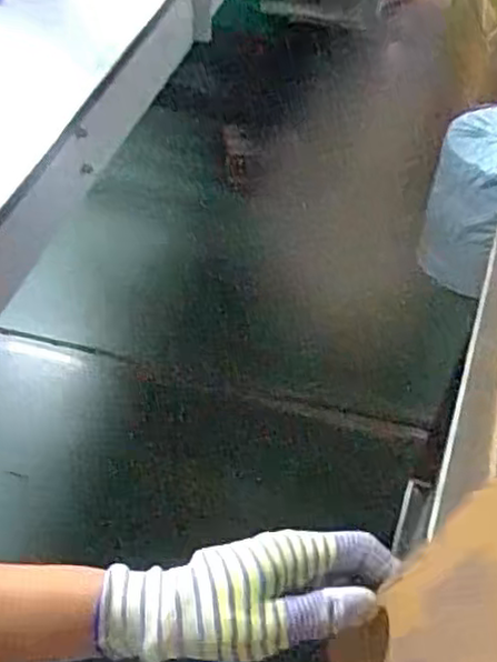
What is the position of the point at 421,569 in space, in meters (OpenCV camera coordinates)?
(0.084, 0.116, 0.356)

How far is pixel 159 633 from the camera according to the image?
35.9cm

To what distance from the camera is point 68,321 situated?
1.654 meters

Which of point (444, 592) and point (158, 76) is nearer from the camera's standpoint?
point (444, 592)

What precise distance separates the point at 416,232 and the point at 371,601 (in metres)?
1.603

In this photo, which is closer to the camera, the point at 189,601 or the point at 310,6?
the point at 189,601

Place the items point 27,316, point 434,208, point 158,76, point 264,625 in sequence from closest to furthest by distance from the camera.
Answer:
point 264,625, point 158,76, point 27,316, point 434,208

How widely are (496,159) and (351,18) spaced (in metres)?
0.733

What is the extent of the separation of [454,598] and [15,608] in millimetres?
221

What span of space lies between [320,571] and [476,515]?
0.314 ft

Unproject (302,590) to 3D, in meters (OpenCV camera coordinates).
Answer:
(0.028, 0.134, 0.378)

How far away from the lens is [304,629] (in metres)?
0.365

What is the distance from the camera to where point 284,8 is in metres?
1.998

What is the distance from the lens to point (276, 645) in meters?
0.361

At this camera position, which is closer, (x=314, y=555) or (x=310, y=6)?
(x=314, y=555)

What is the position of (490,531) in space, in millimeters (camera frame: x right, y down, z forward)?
(104, 87, 319)

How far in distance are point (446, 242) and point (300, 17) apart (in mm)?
717

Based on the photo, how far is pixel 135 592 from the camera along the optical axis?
0.373 m

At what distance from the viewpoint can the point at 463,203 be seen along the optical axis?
1794 mm

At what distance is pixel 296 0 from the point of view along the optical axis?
1997 millimetres

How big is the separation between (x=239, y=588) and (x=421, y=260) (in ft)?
5.102

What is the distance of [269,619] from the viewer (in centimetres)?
36.2

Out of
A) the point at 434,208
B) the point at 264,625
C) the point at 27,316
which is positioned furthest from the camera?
the point at 434,208
